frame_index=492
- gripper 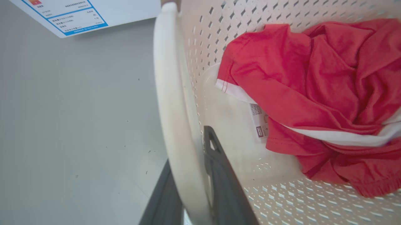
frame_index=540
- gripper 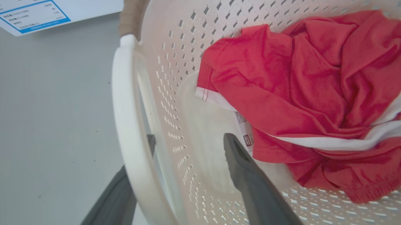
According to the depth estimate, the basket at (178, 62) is 7.5 inches from the camera.
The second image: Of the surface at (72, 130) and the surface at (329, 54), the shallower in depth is the surface at (329, 54).
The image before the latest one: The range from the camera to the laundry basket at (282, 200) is 6.2 inches.
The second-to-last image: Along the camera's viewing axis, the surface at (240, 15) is 6.0 inches out.
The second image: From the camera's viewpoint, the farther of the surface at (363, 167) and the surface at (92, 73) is the surface at (92, 73).
